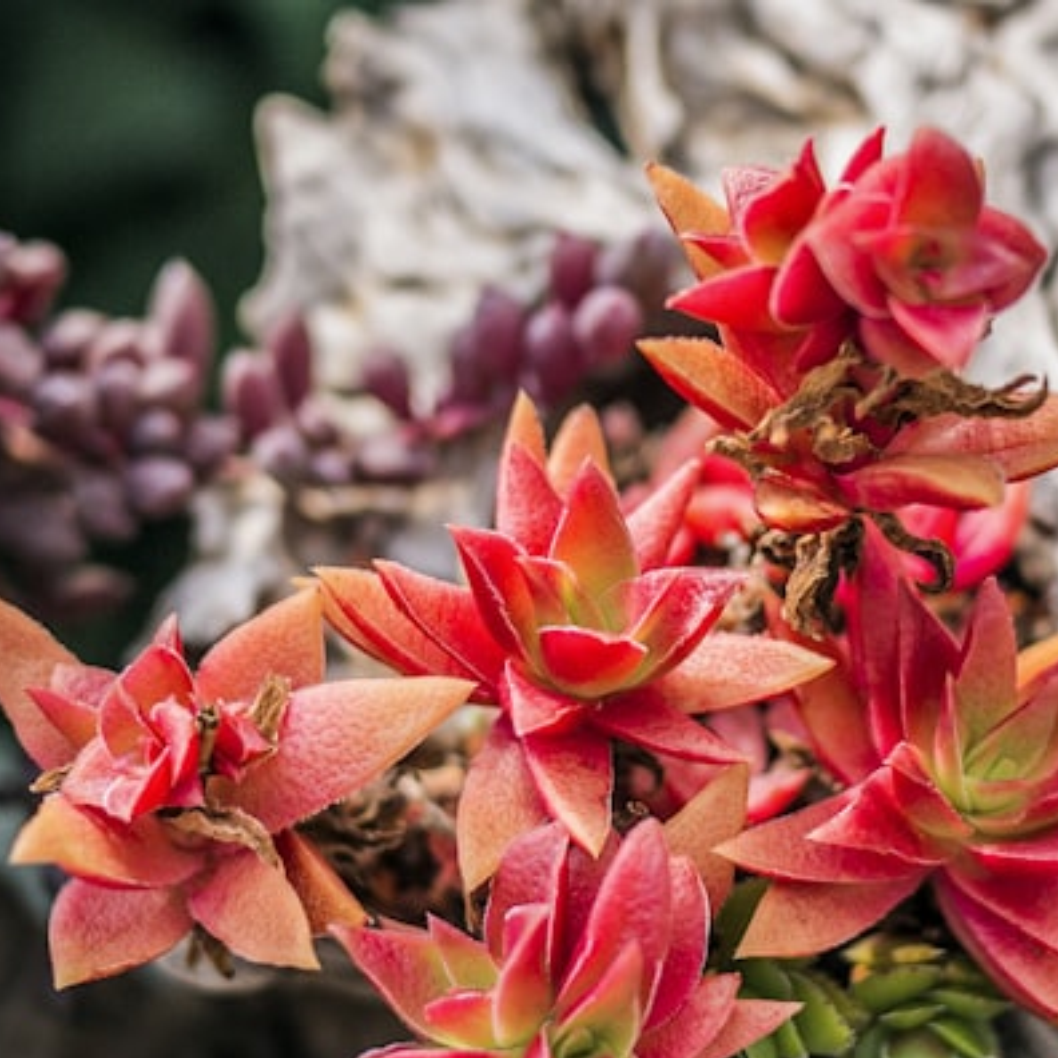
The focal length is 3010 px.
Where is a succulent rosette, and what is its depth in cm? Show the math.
Location: (963, 794)
Edges: (984, 586), (1000, 987)
Size in the image = sqrt((1000 - 984)**2 + (987 - 586)**2) = 401 px
Actual size ~ 4.3 cm
Distance = focal length * actual size / size in the image = 3010 * 4.3 / 401 = 32.3 cm
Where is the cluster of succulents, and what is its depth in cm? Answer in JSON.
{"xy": [658, 720], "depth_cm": 31.4}
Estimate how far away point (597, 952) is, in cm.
29.8
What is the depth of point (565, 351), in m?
0.394
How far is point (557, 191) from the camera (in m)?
0.444
